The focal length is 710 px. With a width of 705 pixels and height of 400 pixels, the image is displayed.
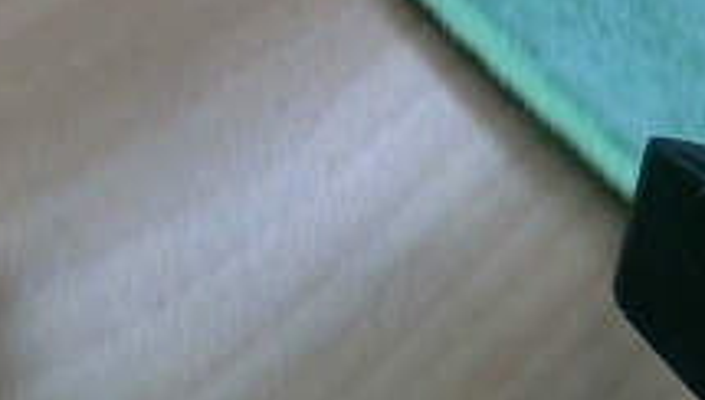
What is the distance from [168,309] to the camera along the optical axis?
0.108 metres

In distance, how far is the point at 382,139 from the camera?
126 millimetres

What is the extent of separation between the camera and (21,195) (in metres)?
0.109

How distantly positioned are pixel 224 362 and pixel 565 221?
0.200 feet

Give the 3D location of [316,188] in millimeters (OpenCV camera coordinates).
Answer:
(-6, -2, 120)

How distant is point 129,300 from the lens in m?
0.107

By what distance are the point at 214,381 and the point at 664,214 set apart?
0.207 feet

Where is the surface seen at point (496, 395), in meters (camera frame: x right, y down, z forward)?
(0.021, 0.029, 0.113)

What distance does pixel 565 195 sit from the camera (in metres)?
0.128

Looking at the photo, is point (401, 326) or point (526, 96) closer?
point (401, 326)

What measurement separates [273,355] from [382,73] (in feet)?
0.178

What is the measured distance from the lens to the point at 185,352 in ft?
0.347

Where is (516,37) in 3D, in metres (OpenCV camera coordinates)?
(0.030, -0.030, 0.139)

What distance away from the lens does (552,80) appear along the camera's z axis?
13.7 cm

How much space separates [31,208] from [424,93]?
71mm

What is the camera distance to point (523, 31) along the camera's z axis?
0.459 ft

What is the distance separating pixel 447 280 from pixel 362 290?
14 mm

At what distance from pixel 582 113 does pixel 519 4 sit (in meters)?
0.024

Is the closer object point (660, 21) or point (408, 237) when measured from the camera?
point (408, 237)

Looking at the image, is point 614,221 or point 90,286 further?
point 614,221

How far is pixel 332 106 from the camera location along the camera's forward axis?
0.414 ft
